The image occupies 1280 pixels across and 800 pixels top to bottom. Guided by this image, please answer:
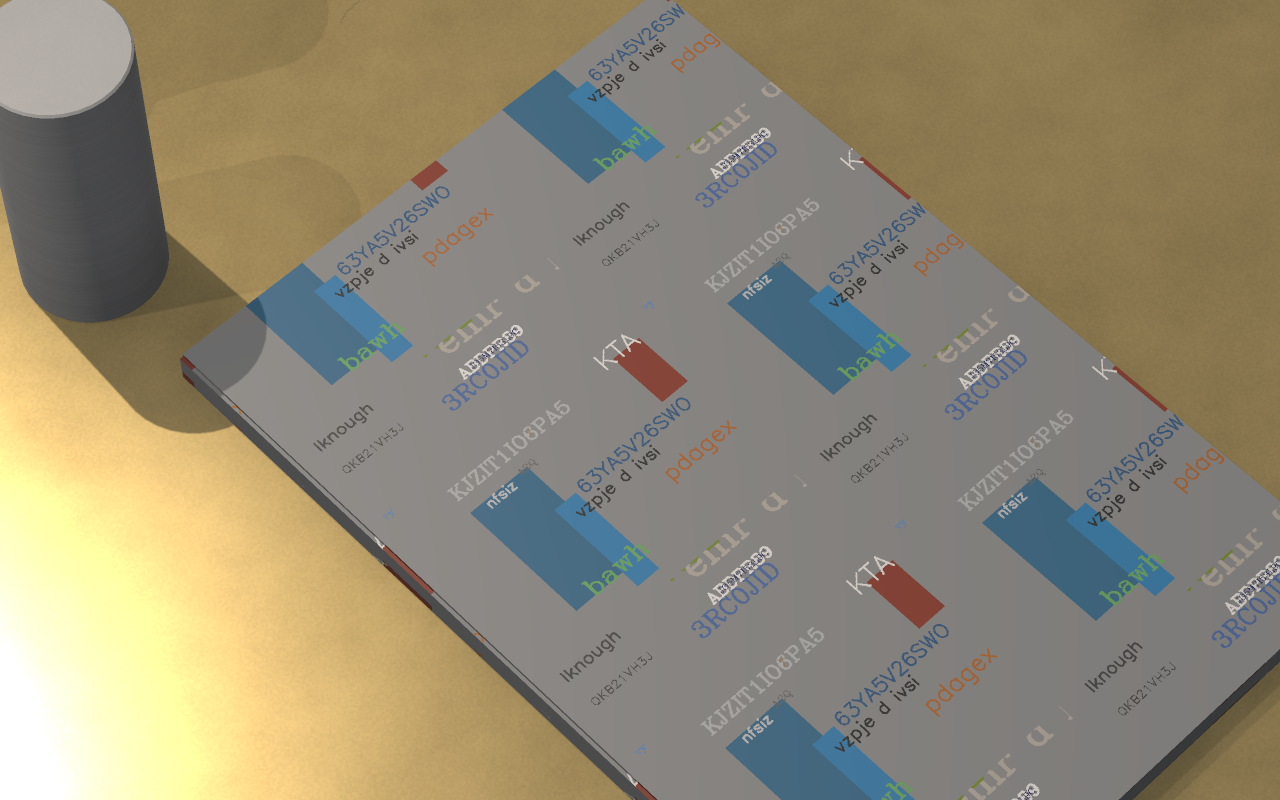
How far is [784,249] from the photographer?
37.63 inches

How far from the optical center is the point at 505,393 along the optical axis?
36.71 inches

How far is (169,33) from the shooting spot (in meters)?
1.001

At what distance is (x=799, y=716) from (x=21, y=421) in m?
0.208

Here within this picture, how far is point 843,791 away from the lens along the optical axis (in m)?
0.877

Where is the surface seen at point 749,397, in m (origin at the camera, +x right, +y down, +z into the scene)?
(0.027, -0.001, 0.933)

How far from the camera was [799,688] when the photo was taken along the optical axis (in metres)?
0.891

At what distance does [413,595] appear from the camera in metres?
0.913

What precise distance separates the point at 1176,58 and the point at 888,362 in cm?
12.9

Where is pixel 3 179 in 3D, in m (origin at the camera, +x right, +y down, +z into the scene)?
(-0.153, -0.053, 0.913)

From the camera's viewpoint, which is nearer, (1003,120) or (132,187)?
(132,187)

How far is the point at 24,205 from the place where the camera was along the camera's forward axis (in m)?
0.914

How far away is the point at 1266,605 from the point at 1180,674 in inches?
1.13

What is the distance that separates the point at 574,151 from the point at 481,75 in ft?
0.133

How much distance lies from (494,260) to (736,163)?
68mm

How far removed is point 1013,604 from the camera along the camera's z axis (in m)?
0.903

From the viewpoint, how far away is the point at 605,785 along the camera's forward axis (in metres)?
0.888

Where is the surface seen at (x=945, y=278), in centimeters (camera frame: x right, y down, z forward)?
(7.6, -3.0, 95.2)

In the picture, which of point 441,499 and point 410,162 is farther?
point 410,162

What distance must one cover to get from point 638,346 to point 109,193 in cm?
13.5
